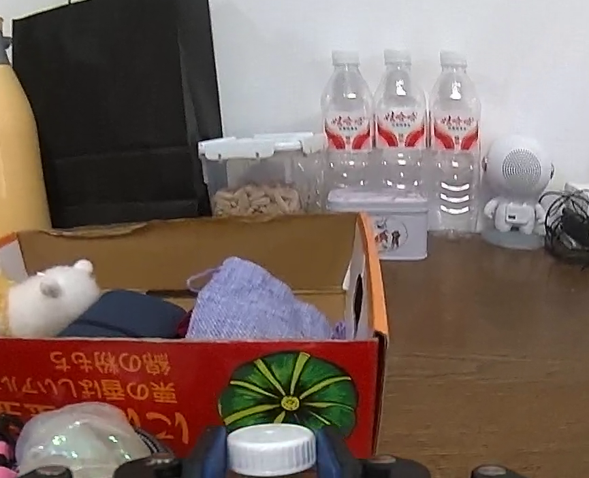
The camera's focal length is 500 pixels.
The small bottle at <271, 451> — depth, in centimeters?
about 12.1 centimeters
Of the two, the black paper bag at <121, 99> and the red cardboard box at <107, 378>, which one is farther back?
the black paper bag
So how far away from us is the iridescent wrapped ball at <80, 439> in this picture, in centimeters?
about 15.7 centimeters
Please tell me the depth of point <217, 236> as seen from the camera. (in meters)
about 0.426 meters
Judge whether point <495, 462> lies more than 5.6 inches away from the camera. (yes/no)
yes
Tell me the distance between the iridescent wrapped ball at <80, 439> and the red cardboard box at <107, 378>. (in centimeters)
about 5.2 centimeters
